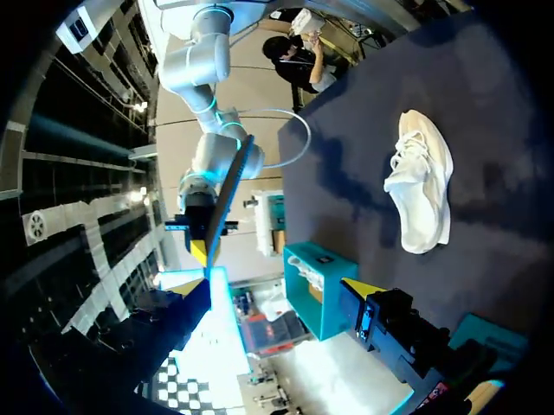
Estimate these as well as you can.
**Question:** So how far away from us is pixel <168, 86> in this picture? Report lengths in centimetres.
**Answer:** 31.7

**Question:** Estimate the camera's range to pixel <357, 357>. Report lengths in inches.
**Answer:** 59.7

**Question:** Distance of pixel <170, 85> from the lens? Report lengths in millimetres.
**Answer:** 314

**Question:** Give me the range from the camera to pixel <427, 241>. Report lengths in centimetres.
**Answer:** 23.4

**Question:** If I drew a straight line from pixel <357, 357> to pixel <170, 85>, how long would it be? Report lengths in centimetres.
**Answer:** 271.2

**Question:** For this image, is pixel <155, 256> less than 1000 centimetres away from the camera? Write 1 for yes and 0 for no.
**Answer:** 1

